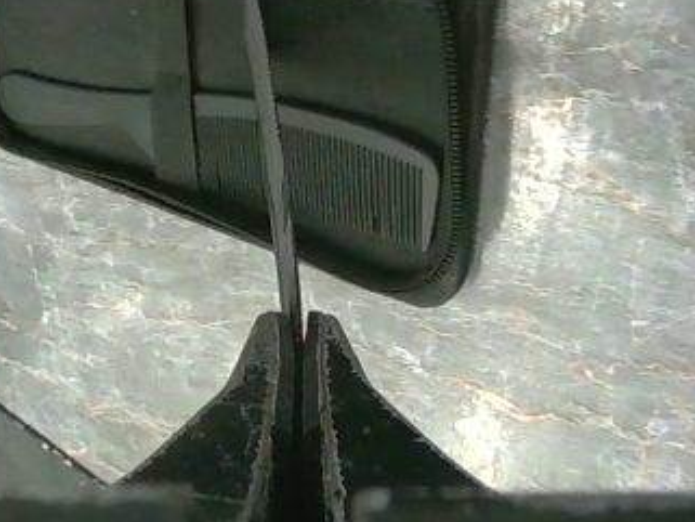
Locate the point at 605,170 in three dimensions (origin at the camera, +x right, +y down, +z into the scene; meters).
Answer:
(0.064, -0.023, 0.211)

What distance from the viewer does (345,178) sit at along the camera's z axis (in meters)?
0.244

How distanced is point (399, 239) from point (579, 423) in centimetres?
7.3

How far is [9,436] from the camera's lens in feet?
1.556

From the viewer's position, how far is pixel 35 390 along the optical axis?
44.0cm

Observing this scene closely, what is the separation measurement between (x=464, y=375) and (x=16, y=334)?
0.263m

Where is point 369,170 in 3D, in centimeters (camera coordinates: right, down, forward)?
(0.6, -2.6, 23.7)

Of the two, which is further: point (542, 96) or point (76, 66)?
point (76, 66)

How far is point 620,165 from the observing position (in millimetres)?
209

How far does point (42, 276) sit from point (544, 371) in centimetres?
24.7

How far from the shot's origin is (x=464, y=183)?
0.223 metres

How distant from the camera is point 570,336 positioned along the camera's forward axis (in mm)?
236

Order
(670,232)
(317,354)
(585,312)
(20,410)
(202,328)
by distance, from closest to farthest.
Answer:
(317,354) < (670,232) < (585,312) < (202,328) < (20,410)

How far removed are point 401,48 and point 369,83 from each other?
0.048 ft

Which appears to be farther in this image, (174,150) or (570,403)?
(174,150)

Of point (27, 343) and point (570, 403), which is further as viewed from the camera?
point (27, 343)

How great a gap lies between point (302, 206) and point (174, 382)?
134 mm

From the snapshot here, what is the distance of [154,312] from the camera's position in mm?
348

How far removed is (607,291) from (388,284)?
0.060 metres

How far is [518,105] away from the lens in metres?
0.217

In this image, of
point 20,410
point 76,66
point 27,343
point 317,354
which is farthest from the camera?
point 20,410

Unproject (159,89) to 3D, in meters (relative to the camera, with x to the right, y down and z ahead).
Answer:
(-0.063, -0.057, 0.279)

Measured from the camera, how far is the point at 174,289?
33.3 centimetres
